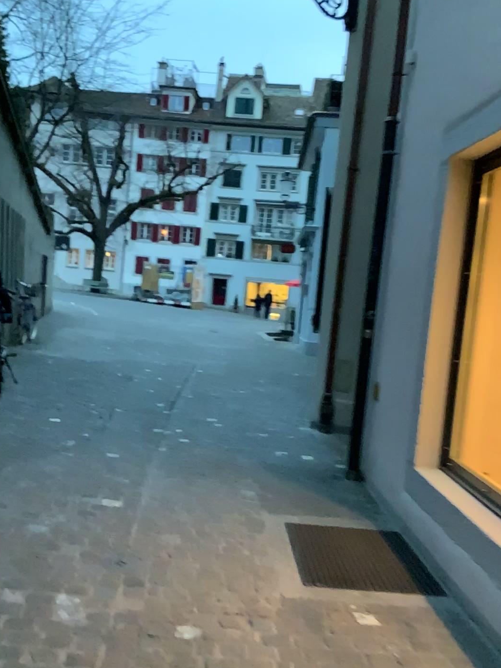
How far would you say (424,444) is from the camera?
422 cm

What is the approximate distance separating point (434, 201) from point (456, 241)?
27cm

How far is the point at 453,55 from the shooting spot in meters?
4.01

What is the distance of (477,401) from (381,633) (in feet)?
5.50

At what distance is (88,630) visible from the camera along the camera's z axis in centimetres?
265

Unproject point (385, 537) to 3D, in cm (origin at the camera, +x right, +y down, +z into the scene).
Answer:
(72, 109, 409)

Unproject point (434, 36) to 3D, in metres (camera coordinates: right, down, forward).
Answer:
(1.05, -1.69, 4.38)

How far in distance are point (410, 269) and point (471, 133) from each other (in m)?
1.07

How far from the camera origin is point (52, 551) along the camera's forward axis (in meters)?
3.33

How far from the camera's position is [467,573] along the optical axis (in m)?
3.13

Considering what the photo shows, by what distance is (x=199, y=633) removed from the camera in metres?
2.72

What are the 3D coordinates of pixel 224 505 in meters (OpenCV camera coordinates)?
(-0.15, 0.99, 4.38)

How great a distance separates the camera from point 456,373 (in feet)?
13.7

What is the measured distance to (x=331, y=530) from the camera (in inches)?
162

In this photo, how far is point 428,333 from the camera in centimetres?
418
